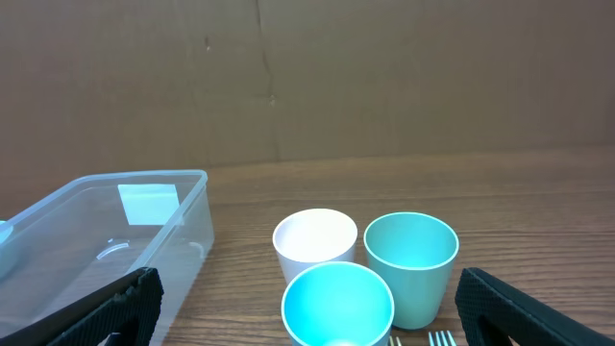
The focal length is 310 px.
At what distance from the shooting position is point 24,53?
577 millimetres

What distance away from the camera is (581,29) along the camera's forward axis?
50.0cm

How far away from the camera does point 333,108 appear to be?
0.585 m

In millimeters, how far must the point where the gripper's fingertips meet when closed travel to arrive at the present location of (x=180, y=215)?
259

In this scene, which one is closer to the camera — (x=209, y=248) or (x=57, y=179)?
(x=209, y=248)

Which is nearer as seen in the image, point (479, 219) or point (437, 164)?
point (479, 219)

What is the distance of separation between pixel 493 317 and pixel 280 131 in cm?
55.5

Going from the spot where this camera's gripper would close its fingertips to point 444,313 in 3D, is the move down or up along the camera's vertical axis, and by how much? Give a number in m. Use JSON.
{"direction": "down", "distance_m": 0.098}

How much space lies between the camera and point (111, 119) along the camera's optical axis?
0.624 meters

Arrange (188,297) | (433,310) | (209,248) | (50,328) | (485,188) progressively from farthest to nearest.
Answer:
(485,188) > (209,248) > (188,297) > (433,310) > (50,328)

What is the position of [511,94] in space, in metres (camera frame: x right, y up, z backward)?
(0.369, 0.137, -0.551)

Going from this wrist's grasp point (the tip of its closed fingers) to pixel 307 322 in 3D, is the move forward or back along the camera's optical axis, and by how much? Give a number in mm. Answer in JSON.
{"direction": "forward", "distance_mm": 149}

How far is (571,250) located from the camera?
34.4cm

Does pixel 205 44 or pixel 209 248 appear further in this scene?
pixel 205 44

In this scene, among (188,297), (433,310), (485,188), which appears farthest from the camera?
(485,188)

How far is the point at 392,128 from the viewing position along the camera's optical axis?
594 mm

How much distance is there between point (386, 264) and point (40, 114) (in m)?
0.742

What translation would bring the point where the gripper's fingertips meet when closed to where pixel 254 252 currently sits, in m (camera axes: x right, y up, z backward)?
(-0.064, -0.067, -0.300)

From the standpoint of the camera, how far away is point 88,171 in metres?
0.683

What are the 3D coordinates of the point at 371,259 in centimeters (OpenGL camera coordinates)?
(5.5, -7.2, -25.6)

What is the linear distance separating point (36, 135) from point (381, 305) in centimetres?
77.5

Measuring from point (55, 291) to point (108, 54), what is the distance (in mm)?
419

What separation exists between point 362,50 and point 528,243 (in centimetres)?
37.9

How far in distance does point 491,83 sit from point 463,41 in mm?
91

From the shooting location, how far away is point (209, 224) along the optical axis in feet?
1.302

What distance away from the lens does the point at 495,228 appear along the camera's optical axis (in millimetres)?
390

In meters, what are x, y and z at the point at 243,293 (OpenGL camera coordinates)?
(-0.066, -0.131, -0.335)
